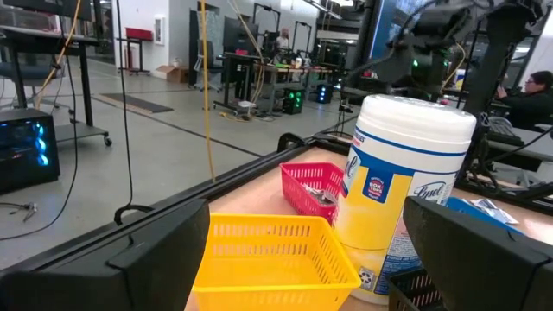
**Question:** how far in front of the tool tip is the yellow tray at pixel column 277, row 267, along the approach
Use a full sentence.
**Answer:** To be level with the yellow tray at pixel column 277, row 267, the gripper must still advance 0.172 m.

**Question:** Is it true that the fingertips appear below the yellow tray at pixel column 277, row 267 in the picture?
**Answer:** No.

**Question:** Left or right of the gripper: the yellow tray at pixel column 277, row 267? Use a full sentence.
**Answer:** To grasp the yellow tray at pixel column 277, row 267, the jaws have to slide left.

